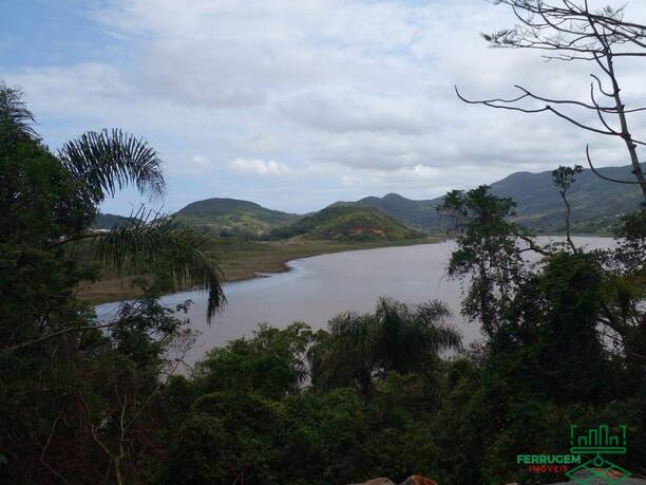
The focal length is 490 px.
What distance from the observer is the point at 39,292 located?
444 cm

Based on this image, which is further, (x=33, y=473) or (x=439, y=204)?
(x=439, y=204)

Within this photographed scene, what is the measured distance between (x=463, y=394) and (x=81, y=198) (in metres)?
6.90

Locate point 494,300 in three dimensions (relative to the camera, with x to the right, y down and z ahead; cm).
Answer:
(363, 123, 1037)

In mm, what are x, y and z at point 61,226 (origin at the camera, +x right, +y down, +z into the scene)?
(-3042, -184, 5686)

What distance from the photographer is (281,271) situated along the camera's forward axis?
41.5m

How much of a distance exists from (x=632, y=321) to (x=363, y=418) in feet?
16.6

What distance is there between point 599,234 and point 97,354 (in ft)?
162

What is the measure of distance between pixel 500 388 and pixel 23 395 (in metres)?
6.23

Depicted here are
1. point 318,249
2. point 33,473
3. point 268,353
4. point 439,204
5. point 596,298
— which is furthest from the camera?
point 318,249

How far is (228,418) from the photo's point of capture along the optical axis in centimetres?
723

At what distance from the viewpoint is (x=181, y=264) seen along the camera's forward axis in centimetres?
595

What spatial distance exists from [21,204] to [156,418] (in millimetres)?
4022

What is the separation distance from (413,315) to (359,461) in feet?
17.7

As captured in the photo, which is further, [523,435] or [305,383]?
[305,383]

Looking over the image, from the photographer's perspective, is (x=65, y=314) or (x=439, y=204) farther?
(x=439, y=204)

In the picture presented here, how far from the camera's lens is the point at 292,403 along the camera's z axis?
26.1 feet

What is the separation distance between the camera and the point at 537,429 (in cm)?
615

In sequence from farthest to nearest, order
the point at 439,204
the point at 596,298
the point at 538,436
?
the point at 439,204, the point at 596,298, the point at 538,436

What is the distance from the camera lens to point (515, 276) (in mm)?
9977

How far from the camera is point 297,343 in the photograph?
10.6 meters

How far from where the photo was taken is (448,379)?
1094 centimetres

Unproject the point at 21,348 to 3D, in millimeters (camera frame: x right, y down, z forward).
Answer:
(-2624, 919, 4249)
